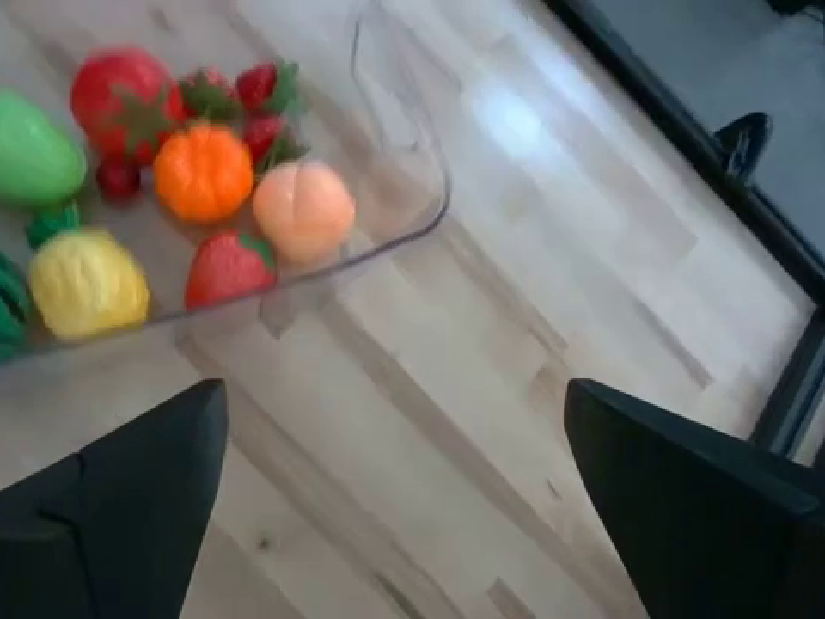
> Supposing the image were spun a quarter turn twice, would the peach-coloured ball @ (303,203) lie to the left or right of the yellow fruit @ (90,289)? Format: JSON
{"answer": "left"}
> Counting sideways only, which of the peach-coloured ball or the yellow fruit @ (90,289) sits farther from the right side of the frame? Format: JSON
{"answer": "the yellow fruit"}
